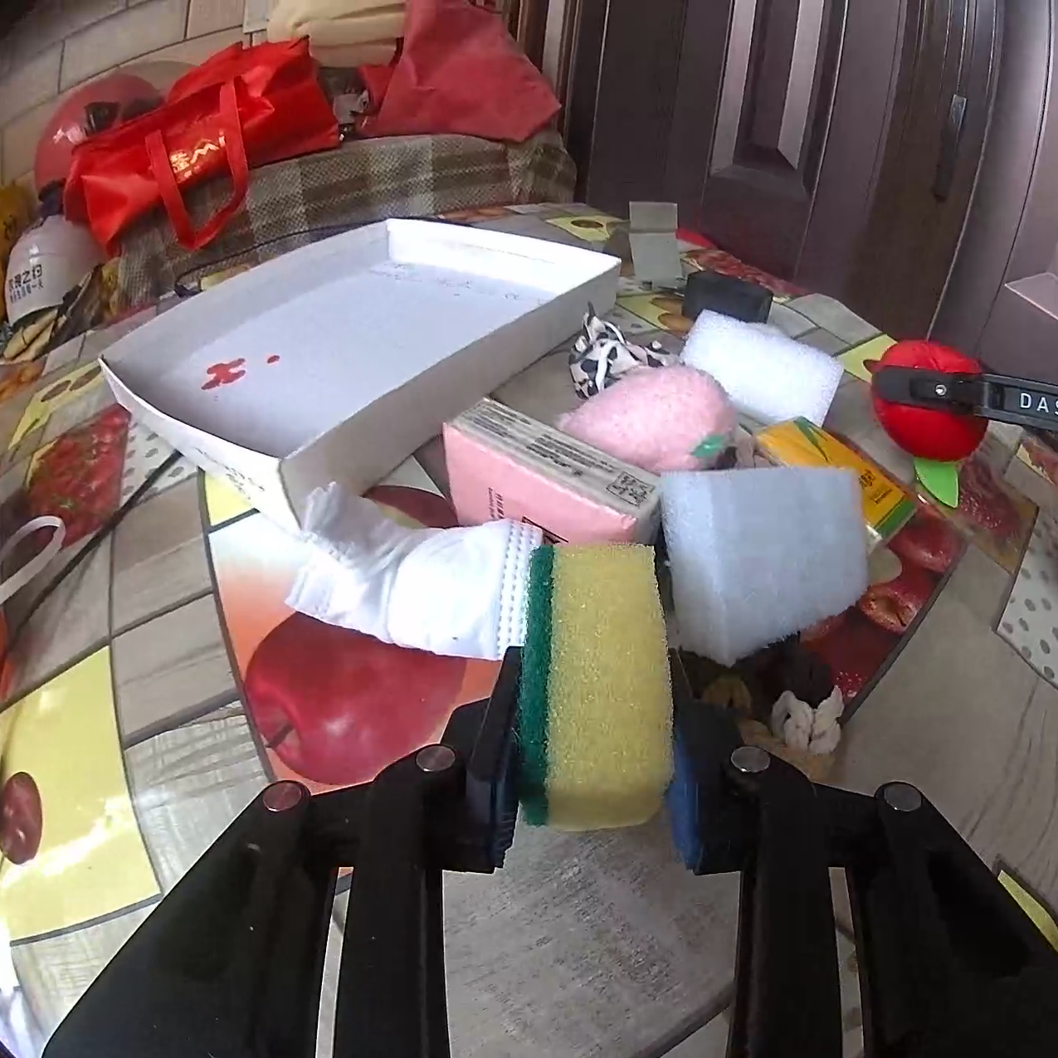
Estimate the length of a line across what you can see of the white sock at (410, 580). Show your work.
Real span ~ 3.7 cm
Edge pixels: (397, 645), (422, 528)
Span in pixels = sqrt((422 - 397)**2 + (645 - 528)**2) = 120 px
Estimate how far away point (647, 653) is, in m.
0.101
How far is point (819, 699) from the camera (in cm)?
14.2
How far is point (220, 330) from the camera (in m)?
0.290
